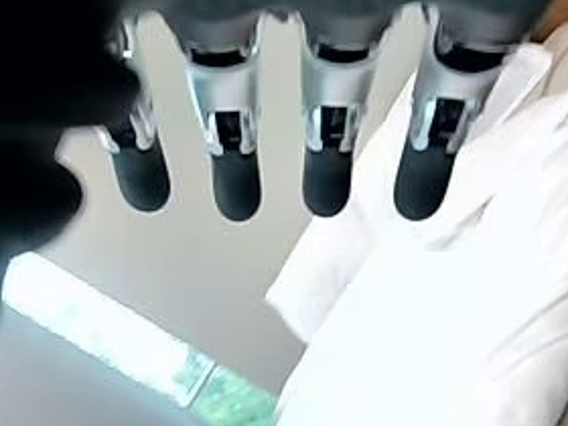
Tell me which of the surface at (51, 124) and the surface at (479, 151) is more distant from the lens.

the surface at (479, 151)

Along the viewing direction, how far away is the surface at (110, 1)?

~6.6 centimetres

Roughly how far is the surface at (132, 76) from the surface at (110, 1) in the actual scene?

~0.9 centimetres

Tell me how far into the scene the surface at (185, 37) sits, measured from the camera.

~12.2 centimetres

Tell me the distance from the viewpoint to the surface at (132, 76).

~7.3 centimetres

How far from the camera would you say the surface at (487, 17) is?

~9.1 centimetres

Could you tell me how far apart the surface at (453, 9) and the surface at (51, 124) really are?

~5.5 centimetres

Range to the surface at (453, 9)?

~9.0 centimetres

